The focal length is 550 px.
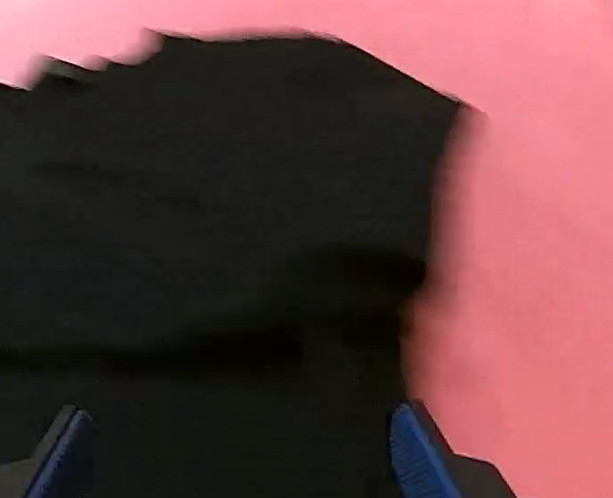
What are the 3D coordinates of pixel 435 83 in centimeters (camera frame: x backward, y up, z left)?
(-29.1, 9.2, -7.3)

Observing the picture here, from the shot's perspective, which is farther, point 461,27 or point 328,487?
point 461,27

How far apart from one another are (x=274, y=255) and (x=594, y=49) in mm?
276

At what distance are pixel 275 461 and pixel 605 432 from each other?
0.12m

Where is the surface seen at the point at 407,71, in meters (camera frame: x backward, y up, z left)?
(-0.298, 0.101, -0.059)

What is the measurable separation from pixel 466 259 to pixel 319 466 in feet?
0.33

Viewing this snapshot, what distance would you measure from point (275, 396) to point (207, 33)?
0.848 feet

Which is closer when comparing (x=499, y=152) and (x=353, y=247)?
(x=353, y=247)

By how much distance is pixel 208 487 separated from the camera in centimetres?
16.0

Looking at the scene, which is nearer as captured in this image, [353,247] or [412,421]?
[412,421]

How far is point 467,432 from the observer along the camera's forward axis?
6.73 inches

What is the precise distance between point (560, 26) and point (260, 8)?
0.21m

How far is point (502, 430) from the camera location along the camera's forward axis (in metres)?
0.17

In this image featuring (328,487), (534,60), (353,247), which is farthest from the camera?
(534,60)

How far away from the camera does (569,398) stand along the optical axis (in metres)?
0.18

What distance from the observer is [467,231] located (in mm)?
225

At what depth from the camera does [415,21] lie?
13.22 inches

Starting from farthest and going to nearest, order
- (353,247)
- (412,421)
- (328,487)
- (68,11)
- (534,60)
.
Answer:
(68,11) > (534,60) > (353,247) > (328,487) > (412,421)

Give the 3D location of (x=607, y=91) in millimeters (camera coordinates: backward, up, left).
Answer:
(-290, 96, -186)

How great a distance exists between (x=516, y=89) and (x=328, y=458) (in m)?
0.23

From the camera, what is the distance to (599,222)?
228 mm

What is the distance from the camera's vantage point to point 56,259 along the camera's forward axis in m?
0.22

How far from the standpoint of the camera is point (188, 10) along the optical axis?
37.5 centimetres
